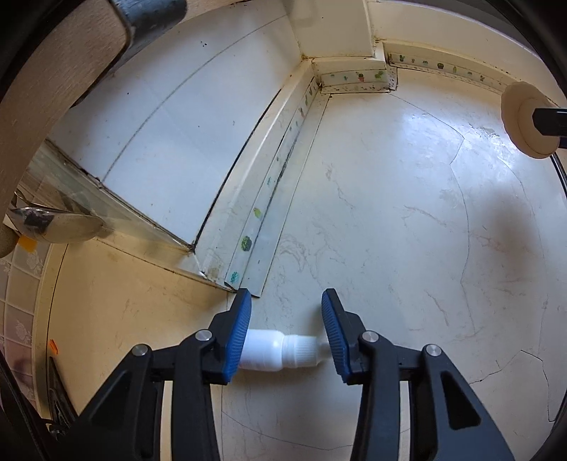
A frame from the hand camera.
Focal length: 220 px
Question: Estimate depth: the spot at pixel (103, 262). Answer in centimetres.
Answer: 23.0 centimetres

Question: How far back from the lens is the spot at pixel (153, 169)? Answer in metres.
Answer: 0.090 metres

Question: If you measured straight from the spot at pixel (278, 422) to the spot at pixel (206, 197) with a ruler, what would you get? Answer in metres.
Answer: 0.151 metres

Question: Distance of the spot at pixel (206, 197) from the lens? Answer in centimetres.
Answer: 12.8 centimetres

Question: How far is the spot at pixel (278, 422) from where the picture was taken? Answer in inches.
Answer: 4.1 inches

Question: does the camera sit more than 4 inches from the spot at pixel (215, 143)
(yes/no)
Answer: Yes

